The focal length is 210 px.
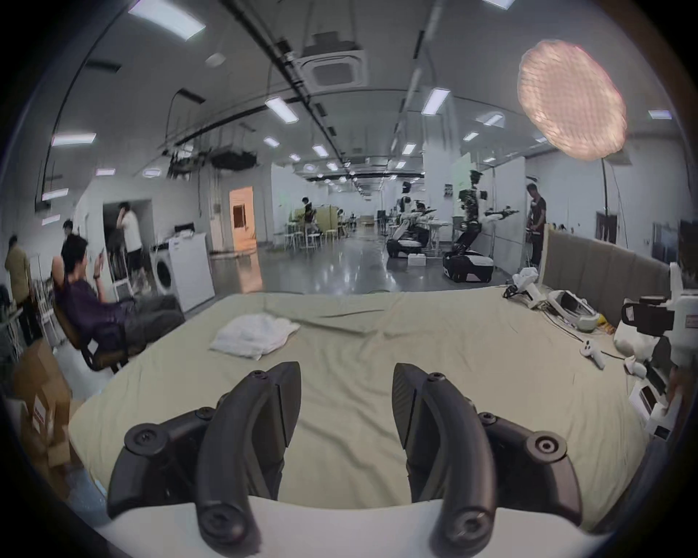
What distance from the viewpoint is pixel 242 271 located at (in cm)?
377.8

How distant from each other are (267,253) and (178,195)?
13.002 feet

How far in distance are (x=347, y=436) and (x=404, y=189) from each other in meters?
4.17

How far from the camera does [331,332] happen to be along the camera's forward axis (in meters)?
0.69

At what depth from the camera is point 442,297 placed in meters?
0.93

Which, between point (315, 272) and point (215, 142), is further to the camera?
point (215, 142)

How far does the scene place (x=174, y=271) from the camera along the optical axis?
5.600 ft

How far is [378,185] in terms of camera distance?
6786 millimetres

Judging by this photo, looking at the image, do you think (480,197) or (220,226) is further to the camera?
(220,226)

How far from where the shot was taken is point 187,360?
50.3 centimetres

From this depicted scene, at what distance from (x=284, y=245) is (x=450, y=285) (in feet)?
16.59

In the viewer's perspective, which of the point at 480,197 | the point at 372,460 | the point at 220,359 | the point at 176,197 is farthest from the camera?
the point at 176,197

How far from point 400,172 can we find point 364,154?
1534 mm

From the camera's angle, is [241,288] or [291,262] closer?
[241,288]

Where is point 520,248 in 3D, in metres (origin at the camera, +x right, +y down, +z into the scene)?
(2.392, -0.440, 2.214)

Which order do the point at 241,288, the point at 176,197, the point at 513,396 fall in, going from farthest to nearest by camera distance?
the point at 176,197, the point at 241,288, the point at 513,396

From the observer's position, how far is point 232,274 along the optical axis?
3596 mm

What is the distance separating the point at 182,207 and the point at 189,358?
7.31 metres

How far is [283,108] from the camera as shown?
123.91 inches

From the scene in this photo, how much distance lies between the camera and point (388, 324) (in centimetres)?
72.7

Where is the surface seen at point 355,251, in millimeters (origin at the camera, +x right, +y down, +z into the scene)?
(138, -678, 4857)

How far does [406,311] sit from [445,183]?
573.7 centimetres

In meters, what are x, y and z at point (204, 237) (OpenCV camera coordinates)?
(-1.783, -0.527, 2.101)
